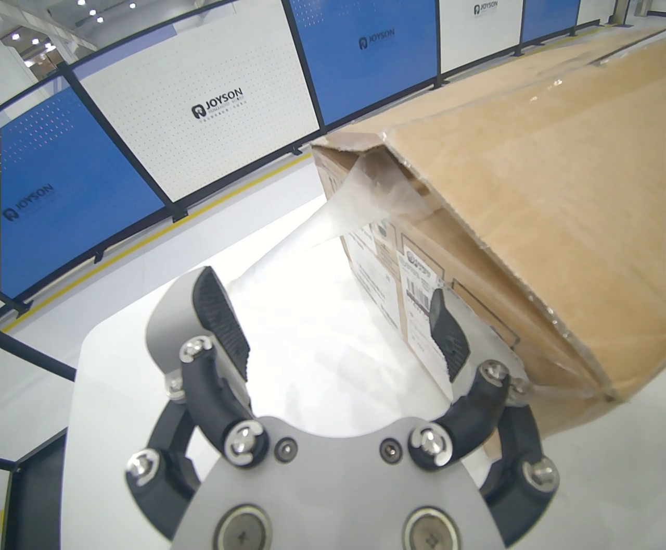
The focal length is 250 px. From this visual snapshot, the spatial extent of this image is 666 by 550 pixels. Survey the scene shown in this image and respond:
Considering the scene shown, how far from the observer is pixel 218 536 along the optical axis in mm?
45

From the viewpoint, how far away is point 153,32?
1.416 meters

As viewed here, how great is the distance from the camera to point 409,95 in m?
2.484

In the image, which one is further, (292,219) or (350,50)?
(350,50)

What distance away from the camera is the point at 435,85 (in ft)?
8.366

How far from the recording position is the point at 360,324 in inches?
10.49

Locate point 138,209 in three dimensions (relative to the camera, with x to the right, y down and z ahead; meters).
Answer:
(-1.620, -0.525, 1.918)

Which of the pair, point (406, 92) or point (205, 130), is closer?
point (205, 130)

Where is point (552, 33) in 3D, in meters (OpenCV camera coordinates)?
(2.727, -3.109, 2.742)

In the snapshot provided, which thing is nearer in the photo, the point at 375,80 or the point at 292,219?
the point at 292,219

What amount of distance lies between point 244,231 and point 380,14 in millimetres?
2109

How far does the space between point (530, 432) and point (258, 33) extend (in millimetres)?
2469

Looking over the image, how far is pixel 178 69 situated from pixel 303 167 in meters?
1.067

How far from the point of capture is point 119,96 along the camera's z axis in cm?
150.0

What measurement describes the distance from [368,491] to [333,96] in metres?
2.667

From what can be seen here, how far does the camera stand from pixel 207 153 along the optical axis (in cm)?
194.6

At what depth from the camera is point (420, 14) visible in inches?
80.25

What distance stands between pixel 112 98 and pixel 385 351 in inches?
91.62

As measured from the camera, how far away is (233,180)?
2.181 m

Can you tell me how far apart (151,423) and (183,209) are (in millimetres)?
2277

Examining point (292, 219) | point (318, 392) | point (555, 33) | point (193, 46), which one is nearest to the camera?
point (318, 392)

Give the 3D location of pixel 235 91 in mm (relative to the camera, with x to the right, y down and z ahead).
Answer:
(-791, -1385, 1806)

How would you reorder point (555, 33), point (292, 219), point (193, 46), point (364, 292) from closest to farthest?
point (364, 292)
point (292, 219)
point (193, 46)
point (555, 33)
